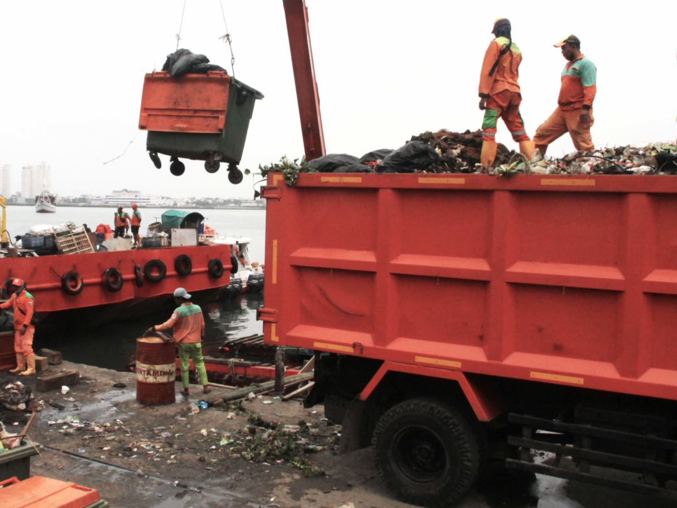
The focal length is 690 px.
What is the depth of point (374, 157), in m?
6.469
